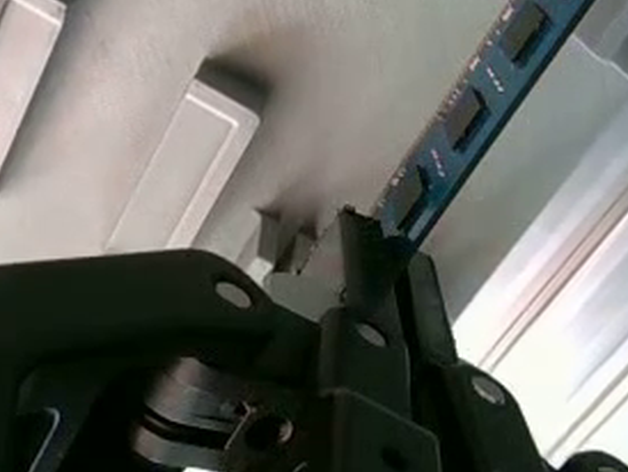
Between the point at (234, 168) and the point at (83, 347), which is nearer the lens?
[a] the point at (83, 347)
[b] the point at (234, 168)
[a]
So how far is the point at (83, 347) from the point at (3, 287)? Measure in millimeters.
11 mm
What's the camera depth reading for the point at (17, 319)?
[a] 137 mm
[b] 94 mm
[b]
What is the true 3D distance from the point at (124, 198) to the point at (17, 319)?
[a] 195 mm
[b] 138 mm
[b]
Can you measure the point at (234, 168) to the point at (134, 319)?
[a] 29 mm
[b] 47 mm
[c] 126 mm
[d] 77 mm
[c]
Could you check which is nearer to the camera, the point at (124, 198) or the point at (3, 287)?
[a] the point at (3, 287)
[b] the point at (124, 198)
[a]
